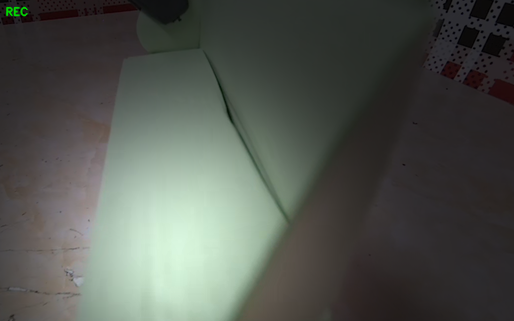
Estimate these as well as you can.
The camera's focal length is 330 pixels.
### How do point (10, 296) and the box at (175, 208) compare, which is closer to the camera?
The box at (175, 208).

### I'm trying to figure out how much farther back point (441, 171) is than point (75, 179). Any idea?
Roughly 72 millimetres.

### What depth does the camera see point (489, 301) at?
Roughly 210 millimetres.

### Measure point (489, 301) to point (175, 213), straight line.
Roughly 210 millimetres.

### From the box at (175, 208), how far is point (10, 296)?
Roughly 156 millimetres.

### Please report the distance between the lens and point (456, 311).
Roughly 201 millimetres.

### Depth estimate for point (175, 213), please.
Roughly 66 millimetres.

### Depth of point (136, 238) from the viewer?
Roughly 62 millimetres.

